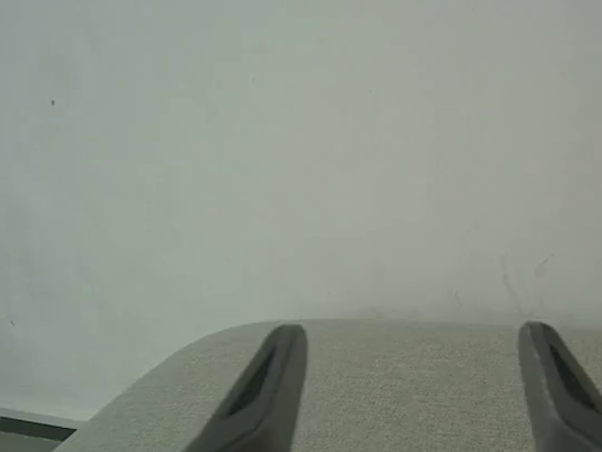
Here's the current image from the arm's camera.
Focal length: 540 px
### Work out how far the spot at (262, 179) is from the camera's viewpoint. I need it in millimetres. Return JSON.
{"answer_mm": 601}

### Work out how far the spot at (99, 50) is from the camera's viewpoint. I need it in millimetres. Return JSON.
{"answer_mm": 627}

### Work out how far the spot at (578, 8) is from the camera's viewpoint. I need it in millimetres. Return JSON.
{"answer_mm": 383}

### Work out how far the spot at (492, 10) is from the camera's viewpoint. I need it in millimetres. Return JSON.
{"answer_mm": 416}

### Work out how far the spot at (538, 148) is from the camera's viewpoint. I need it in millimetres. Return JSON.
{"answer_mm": 441}

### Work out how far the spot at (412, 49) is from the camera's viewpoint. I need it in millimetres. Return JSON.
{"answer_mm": 462}

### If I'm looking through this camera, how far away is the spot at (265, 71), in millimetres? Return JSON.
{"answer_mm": 543}

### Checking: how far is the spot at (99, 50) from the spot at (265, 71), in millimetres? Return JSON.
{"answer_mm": 194}

